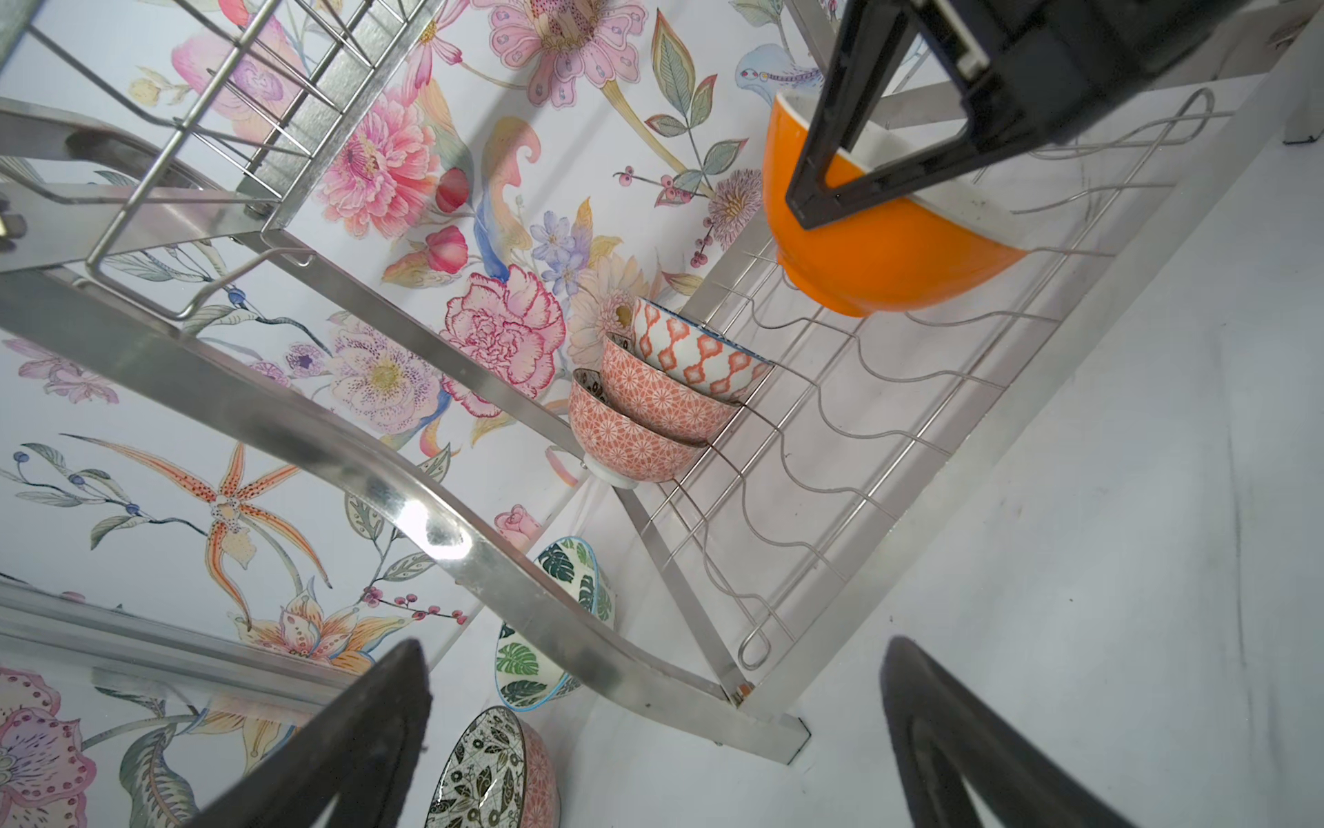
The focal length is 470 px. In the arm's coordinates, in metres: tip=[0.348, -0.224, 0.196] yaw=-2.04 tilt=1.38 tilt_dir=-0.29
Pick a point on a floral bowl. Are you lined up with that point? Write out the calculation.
Floral bowl: pixel (678, 346)
Where the gripper would land if it went straight down: (966, 807)
Gap right in the image ≈ -0.043 m
Gap up in the image ≈ 0.215 m
Image right, in the arm's axes = (cos(yaw), sin(yaw)) = (cos(-2.04), sin(-2.04)) = (-0.452, -0.892)
Image up, in the arm's axes = (-sin(yaw), cos(yaw)) = (0.892, -0.452)
Move = gap right × image right + gap up × image up = -0.043 × (-0.452, -0.892) + 0.215 × (0.892, -0.452) = (0.211, -0.059) m
New position = tip + move = (0.348, -0.224) + (0.211, -0.059) = (0.559, -0.283) m
Length of the move = √(0.211² + (-0.059)²) = 0.219 m
Lined up (within 0.02 m)? 0.219 ≥ 0.02, so no
